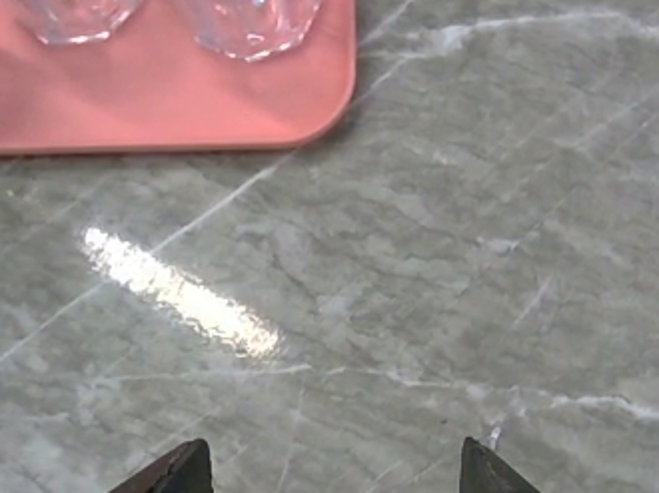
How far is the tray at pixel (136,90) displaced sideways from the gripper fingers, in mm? Around 99 millimeters to the left.
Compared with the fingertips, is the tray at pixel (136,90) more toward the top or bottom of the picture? The tray at pixel (136,90) is nearer the top of the picture than the fingertips.
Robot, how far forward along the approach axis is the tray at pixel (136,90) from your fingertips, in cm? Approximately 24.5 centimeters.
